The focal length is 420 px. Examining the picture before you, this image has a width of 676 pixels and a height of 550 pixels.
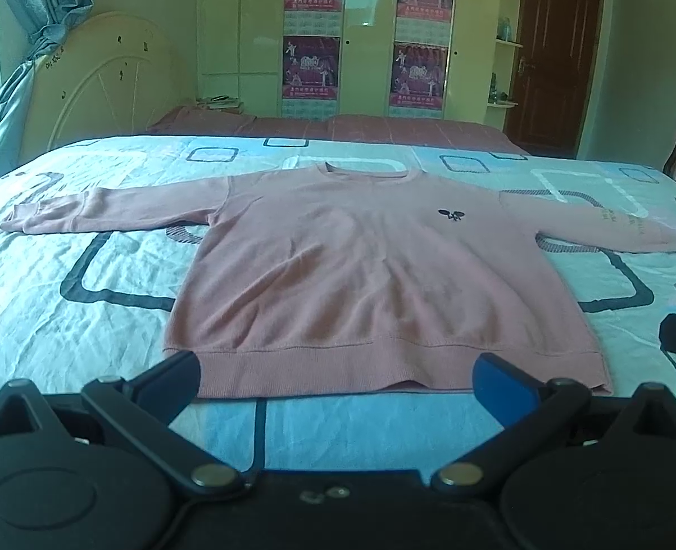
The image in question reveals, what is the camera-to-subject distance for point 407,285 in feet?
1.572

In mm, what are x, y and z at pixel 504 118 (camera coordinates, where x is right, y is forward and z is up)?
(1384, 3097, 1278)

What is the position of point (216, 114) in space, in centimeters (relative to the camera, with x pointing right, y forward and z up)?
(-71.4, 225.5, 93.4)

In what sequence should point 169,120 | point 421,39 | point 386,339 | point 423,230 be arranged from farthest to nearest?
point 421,39
point 169,120
point 423,230
point 386,339

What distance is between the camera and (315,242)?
0.562 m

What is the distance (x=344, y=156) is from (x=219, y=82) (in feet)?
7.408

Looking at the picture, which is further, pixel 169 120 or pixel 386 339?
pixel 169 120

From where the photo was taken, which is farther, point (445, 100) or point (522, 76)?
point (522, 76)

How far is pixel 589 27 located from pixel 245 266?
3.906 m

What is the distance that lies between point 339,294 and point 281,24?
104.81 inches

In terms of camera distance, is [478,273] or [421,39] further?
[421,39]

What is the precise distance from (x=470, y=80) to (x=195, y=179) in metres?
2.582

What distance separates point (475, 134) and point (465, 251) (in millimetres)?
1746

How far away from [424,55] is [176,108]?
5.571ft

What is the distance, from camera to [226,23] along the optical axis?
2.435 meters

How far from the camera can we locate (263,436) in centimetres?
30.6

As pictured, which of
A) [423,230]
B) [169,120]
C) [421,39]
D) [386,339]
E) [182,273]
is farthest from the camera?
[421,39]

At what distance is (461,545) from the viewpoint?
4.7cm

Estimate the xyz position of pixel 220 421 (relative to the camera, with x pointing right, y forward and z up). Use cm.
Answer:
(-9.4, 31.4, -11.8)

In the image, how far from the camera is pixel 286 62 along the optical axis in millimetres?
2608

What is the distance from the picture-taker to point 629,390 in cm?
34.5

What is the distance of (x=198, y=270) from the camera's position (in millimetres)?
484

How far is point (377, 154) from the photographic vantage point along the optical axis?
0.924m
